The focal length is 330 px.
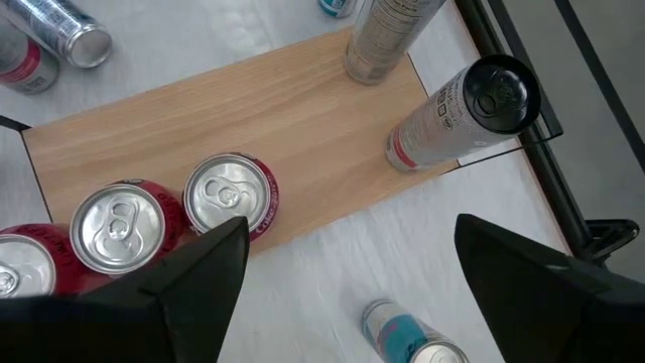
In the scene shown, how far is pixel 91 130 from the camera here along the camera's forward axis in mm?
318

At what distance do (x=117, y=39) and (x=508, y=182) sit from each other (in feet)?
1.677

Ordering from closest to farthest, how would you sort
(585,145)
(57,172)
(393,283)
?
(57,172) → (393,283) → (585,145)

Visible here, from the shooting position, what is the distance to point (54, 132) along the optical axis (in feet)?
1.023

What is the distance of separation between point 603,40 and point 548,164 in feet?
5.295

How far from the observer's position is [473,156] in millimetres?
419

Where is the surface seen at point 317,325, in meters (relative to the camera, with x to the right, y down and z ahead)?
(-0.002, 0.161, 0.365)

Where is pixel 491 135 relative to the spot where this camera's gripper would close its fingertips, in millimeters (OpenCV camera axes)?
(100, -48, 100)

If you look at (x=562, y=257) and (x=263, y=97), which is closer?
(x=562, y=257)

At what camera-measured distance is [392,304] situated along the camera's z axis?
36.4 centimetres

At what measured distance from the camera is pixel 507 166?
1.389 feet

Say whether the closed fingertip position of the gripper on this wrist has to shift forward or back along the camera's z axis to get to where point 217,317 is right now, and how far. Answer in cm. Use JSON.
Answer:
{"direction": "back", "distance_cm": 2.7}

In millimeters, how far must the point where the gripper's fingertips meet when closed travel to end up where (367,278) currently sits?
290

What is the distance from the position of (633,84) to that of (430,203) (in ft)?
5.764

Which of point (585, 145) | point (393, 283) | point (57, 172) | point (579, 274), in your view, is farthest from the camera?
point (585, 145)

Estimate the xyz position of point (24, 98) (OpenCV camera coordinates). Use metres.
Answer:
(-0.325, -0.092, 0.356)

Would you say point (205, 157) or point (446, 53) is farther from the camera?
point (446, 53)

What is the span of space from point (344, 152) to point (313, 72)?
95 millimetres

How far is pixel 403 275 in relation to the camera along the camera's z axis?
1.264ft

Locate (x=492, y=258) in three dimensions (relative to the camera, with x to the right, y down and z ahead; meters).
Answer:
(0.046, 0.021, 0.087)

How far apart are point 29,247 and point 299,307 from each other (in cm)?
25.0

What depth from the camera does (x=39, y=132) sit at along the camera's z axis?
31.0 cm

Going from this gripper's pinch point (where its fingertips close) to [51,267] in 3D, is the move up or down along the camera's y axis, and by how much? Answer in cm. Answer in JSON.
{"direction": "down", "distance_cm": 3.3}

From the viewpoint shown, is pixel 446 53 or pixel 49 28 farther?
pixel 446 53

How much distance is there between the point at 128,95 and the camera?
1.218ft

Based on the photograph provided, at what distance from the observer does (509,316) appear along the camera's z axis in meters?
0.082

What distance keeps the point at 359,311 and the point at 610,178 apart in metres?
1.598
